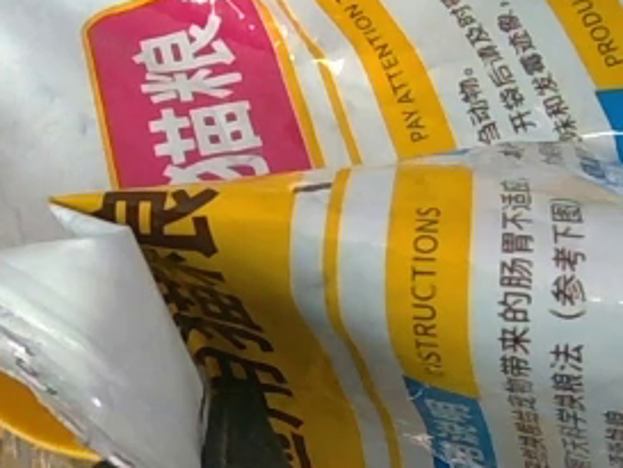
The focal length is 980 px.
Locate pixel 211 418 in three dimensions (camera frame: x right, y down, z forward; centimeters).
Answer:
(-1.3, 2.4, 12.4)

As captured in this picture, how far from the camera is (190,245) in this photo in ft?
0.434

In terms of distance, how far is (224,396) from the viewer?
0.136 m

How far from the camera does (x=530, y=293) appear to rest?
0.386 ft

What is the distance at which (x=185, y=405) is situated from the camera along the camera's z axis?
11.4 cm

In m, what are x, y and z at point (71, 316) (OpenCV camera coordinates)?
(-0.027, 0.009, 0.108)

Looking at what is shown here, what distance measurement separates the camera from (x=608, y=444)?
0.408 ft

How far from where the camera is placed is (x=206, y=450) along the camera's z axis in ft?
0.371

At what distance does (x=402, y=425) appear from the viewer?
5.34 inches

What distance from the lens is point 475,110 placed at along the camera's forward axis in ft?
0.478

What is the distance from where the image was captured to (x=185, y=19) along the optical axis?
0.158 meters
